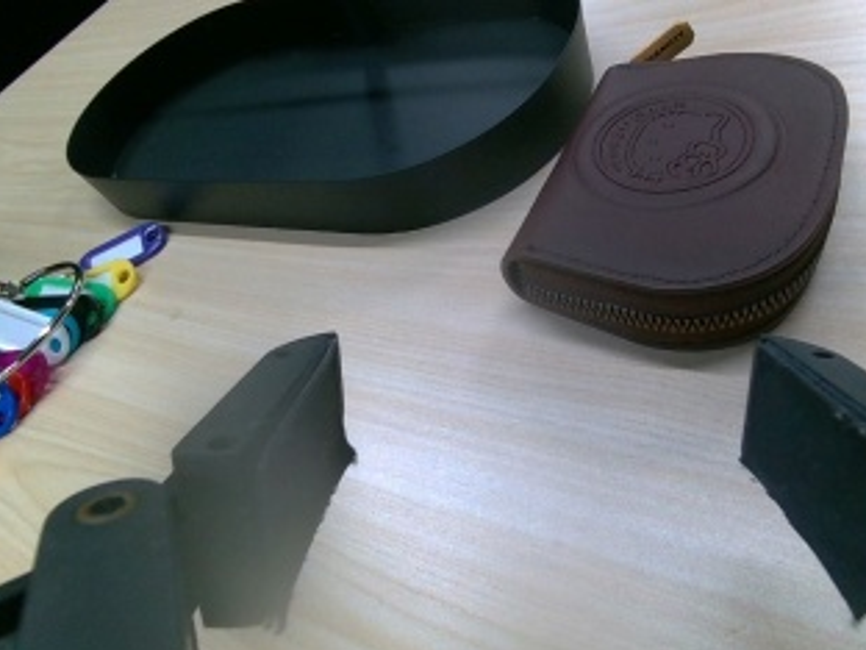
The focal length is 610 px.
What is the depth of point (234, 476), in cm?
6.7
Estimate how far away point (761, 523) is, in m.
0.141
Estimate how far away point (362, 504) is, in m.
0.176
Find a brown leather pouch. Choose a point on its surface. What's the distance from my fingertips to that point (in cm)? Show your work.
Where the fingertips would meet: at (538, 368), depth: about 11.2 cm
Brown leather pouch: at (664, 248), depth: about 16.4 cm
Forward = object depth - fingertip depth = 16.4 - 11.2 = 5.2 cm
Right of the fingertips: about 3.9 cm
Down from the fingertips: about -2.9 cm
Straight-line distance = sqrt(forward^2 + right^2 + down^2) = sqrt(5.2^2 + 3.9^2 + (-2.9)^2) = 7.1 cm
